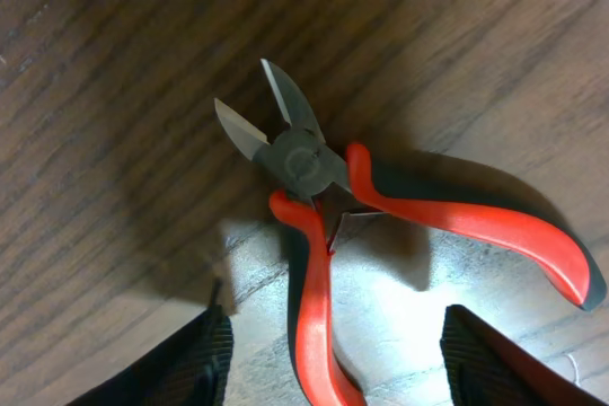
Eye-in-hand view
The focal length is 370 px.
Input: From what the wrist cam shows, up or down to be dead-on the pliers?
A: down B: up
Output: B
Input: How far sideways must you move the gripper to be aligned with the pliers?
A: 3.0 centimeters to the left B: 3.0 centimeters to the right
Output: B
